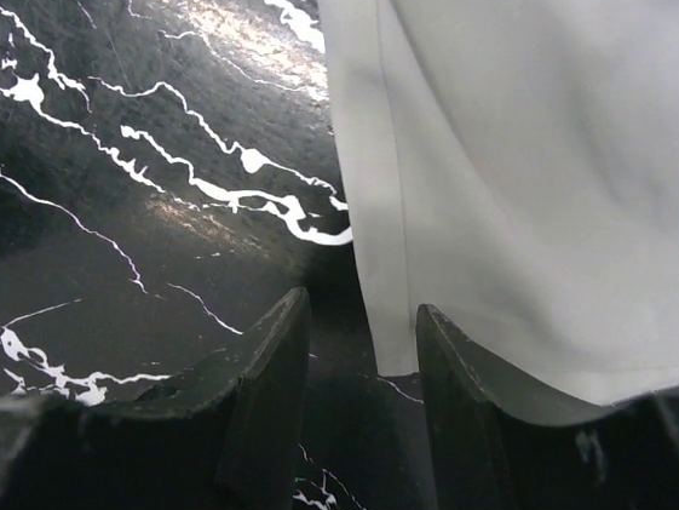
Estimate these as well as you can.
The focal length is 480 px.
please estimate depth for the spot at 454,98
[millimeters] Leave out the unit.
131
please estimate depth for the spot at 87,97
[millimeters] Leave out the unit.
143
please estimate depth for the spot at 255,333
[millimeters] Leave out the unit.
109
please estimate depth for the spot at 667,317
[millimeters] Leave out the unit.
144
